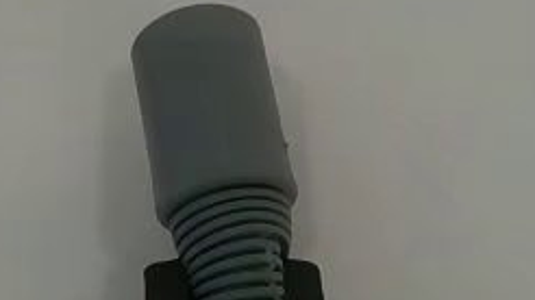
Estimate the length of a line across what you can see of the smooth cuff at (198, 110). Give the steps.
Real size ≈ 2.7 cm
Edges: (143, 120), (275, 97)
Apparent size = √((275 − 143)² + (120 − 97)²) = 134 px
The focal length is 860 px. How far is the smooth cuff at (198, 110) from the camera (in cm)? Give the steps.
Depth = focal length × real size ÷ apparent size = 860 × 2.7 ÷ 134 = 17.3 cm
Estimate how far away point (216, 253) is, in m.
0.159
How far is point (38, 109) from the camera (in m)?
0.183
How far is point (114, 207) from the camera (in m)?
0.171
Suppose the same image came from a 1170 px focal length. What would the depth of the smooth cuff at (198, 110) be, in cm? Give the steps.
Depth = focal length × real size ÷ apparent size = 1170 × 2.7 ÷ 134 = 23.6 cm
